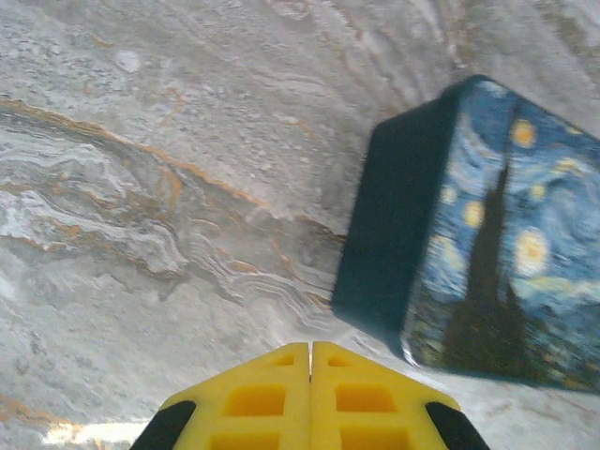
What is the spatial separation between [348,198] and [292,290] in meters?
0.063

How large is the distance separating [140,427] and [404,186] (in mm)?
174

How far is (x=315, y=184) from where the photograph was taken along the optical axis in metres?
0.211

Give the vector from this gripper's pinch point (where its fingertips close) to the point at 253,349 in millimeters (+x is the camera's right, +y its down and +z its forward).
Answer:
(-29, 32, 106)

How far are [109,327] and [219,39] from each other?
15.4cm

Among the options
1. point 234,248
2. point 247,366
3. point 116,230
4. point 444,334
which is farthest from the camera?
point 234,248

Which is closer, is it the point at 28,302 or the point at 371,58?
the point at 28,302

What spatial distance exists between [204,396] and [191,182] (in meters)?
0.138

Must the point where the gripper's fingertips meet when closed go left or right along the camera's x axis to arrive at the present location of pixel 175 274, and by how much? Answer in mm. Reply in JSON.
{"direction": "left", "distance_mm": 66}

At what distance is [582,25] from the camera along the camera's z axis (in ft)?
0.974

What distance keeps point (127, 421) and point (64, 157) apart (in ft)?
0.420

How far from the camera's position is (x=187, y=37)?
185 millimetres

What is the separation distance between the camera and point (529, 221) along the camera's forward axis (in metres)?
0.170

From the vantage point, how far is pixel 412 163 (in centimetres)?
17.3

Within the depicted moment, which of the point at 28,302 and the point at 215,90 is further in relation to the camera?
the point at 215,90

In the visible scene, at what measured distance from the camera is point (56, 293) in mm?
165

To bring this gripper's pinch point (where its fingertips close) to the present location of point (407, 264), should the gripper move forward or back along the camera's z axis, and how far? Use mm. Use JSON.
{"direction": "forward", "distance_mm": 61}

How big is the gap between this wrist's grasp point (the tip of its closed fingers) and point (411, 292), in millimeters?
69

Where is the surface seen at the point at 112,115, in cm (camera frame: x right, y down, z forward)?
(-9.1, -5.2, 17.2)

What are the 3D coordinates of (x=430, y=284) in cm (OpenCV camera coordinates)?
(5.1, 2.4, 14.9)

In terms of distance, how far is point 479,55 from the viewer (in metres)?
0.256

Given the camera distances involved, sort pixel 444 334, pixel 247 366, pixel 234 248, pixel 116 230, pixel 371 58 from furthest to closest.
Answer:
pixel 371 58 → pixel 234 248 → pixel 116 230 → pixel 444 334 → pixel 247 366

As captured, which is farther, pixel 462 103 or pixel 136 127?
pixel 136 127

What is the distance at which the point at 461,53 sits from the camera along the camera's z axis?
25.1cm

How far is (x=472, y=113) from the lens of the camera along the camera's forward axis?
0.512ft

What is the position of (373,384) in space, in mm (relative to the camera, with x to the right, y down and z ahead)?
(13, 30, 69)

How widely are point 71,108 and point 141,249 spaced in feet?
0.235
